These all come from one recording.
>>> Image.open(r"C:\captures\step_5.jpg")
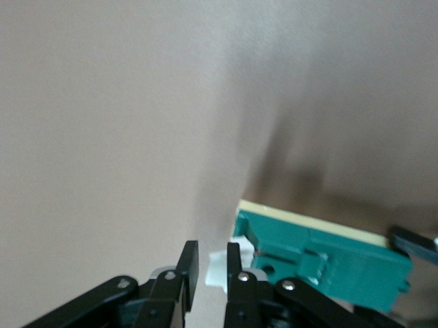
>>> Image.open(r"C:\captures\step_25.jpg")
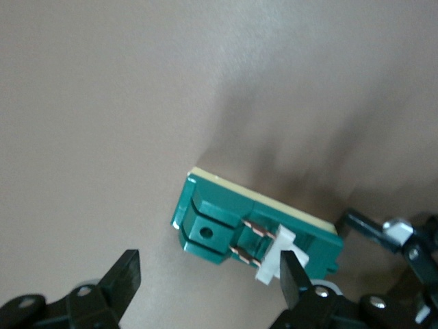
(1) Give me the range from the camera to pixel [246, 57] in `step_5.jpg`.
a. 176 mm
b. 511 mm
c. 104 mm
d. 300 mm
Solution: a
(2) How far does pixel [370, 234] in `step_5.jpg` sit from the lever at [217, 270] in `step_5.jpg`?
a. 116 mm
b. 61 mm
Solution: a
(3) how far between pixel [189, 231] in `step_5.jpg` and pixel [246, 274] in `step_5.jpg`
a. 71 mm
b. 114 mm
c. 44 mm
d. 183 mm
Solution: b
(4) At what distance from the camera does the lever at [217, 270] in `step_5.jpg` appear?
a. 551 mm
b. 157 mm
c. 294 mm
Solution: b
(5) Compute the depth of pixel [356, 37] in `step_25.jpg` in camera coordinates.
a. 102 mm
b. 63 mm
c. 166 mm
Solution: c
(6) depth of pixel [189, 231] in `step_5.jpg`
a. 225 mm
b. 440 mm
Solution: a
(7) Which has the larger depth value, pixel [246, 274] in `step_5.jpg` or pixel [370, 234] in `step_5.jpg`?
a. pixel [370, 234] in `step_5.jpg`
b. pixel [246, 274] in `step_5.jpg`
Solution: a
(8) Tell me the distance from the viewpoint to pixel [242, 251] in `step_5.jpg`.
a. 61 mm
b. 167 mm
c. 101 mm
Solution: b
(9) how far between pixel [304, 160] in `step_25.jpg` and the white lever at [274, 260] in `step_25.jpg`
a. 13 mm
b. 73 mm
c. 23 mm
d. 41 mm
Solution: b
